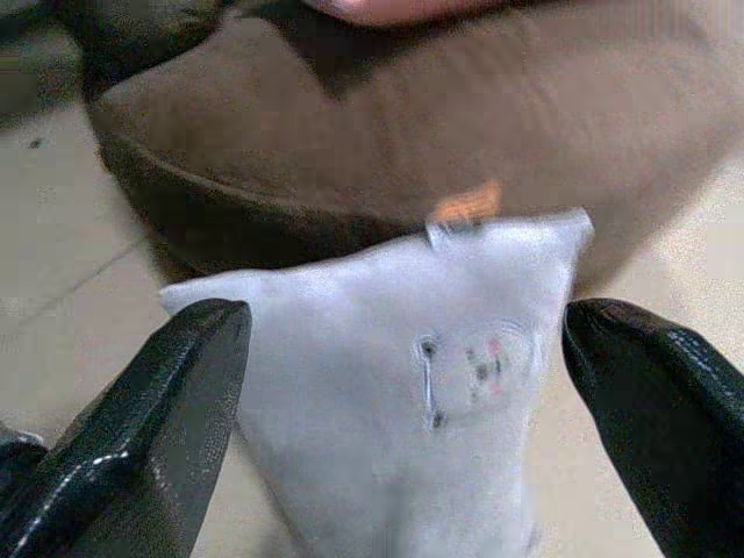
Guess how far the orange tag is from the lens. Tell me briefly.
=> In camera coordinates, the orange tag has a depth of 35.3 centimetres.
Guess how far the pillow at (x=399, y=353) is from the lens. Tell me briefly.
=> In camera coordinates, the pillow at (x=399, y=353) has a depth of 30.7 centimetres.
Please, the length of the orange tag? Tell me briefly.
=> The span of the orange tag along its longest direction is 5.7 centimetres.
